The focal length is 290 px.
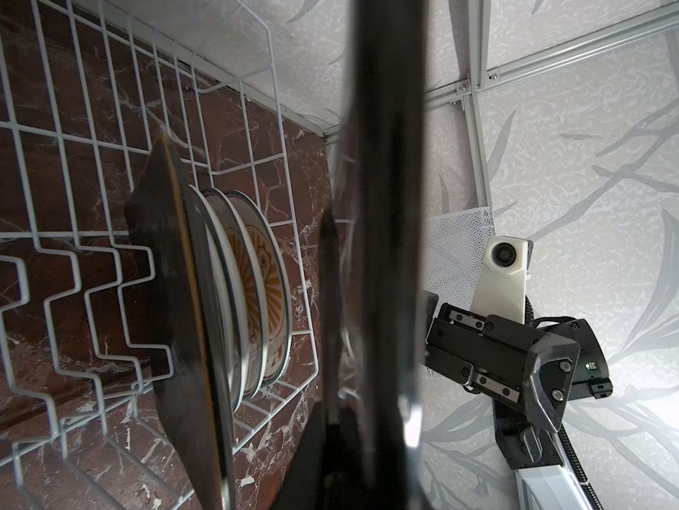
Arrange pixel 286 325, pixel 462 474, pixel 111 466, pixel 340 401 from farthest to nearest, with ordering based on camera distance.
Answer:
pixel 462 474 > pixel 111 466 > pixel 286 325 > pixel 340 401

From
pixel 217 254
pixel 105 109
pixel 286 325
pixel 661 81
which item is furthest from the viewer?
pixel 661 81

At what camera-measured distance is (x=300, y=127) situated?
0.66 metres

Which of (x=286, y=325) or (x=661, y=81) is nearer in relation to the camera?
(x=286, y=325)

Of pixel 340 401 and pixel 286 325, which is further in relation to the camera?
pixel 286 325

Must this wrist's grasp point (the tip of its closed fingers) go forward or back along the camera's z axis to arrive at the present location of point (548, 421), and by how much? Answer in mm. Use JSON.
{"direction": "forward", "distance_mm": 106}

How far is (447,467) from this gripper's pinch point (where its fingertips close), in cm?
88.7

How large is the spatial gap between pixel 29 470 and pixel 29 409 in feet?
0.14

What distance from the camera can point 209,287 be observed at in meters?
0.15

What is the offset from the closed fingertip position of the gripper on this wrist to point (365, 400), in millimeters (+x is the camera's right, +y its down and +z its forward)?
(3, -16, -22)

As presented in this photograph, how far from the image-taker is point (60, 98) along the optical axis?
0.924 ft

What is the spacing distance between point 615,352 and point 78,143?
0.95m

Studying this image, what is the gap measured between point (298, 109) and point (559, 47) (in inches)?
22.29

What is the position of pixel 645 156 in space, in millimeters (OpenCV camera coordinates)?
(616, -185, 543)

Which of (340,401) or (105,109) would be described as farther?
(105,109)

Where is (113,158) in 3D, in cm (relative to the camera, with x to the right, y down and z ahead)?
(-23.8, -9.6, 31.4)

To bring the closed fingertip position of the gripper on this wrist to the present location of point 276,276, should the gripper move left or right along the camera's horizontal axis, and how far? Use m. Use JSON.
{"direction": "left", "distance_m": 0.056}

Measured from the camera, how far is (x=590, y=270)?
596 mm

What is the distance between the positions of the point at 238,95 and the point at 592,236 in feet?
2.48

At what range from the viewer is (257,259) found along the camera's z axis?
0.764 ft

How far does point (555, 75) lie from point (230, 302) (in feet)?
2.55

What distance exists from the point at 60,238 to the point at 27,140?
0.08m

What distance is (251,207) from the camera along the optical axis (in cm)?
26.6

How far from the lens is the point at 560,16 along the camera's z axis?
0.49 metres

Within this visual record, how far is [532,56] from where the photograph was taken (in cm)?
59.1

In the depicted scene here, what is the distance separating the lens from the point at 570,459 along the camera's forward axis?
0.33m

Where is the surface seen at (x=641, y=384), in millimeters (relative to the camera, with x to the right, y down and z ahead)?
(642, 257, 573)
